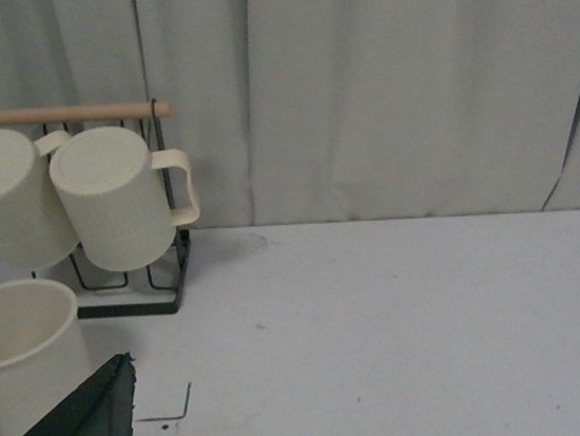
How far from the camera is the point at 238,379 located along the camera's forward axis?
451 millimetres

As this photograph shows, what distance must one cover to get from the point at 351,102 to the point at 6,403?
1.287ft

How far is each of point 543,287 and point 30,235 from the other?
0.460 m

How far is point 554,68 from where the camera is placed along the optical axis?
54.7cm

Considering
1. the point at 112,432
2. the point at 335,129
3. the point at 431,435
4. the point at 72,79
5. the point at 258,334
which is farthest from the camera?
the point at 335,129

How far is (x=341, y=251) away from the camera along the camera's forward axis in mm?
603

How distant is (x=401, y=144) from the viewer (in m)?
0.595

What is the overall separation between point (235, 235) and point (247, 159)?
3.49 inches

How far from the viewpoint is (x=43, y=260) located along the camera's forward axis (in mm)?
475

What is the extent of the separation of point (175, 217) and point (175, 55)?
0.153 m

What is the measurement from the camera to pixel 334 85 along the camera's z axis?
1.818ft

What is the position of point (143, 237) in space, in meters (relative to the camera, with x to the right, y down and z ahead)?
(-0.119, 0.016, 0.466)

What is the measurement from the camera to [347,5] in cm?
51.1

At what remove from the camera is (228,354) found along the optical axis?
0.476 metres

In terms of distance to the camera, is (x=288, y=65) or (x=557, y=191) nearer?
(x=288, y=65)

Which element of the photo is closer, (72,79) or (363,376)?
(363,376)

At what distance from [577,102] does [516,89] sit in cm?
6.8

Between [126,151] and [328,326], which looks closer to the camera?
[126,151]

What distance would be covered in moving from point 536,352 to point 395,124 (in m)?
0.255

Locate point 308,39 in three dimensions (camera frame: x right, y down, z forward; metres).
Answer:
(0.017, -0.164, 0.526)

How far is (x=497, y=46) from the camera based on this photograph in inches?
21.11

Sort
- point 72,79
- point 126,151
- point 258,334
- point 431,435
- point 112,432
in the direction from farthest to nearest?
point 72,79, point 258,334, point 126,151, point 431,435, point 112,432

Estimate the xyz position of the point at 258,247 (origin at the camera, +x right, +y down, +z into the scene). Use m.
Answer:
(-0.034, 0.032, 0.616)
